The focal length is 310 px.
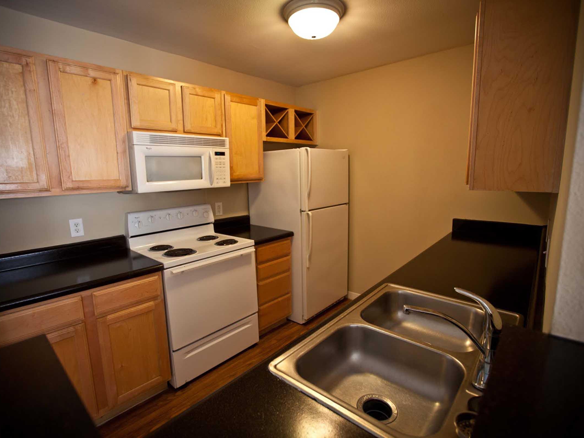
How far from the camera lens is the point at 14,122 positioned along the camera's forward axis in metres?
1.58

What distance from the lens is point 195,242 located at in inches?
95.9

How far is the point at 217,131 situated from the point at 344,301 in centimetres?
225

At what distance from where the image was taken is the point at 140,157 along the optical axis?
1975 mm

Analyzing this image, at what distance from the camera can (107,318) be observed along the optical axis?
171 cm

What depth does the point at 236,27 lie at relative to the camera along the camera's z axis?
204 cm

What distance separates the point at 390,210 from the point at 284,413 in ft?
8.57

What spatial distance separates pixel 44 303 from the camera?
149cm

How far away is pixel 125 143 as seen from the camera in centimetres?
199

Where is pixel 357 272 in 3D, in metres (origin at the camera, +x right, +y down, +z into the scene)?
(0.72, 0.58, 3.38)

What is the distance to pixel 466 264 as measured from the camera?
177 centimetres

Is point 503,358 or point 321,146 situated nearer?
point 503,358

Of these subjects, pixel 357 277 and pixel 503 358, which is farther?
pixel 357 277

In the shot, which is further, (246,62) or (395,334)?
(246,62)

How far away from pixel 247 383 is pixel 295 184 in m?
2.09

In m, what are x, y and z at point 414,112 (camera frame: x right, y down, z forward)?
(1.11, -0.97, 2.80)

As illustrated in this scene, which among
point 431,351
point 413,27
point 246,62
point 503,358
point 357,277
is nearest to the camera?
point 503,358

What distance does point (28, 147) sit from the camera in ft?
5.35

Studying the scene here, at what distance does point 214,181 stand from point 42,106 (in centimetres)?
111

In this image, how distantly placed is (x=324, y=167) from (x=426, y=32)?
1267 mm

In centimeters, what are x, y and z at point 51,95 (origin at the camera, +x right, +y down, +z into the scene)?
(-135, -69, 168)

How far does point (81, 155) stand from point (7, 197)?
0.43m

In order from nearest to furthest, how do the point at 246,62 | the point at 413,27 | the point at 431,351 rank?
the point at 431,351 → the point at 413,27 → the point at 246,62
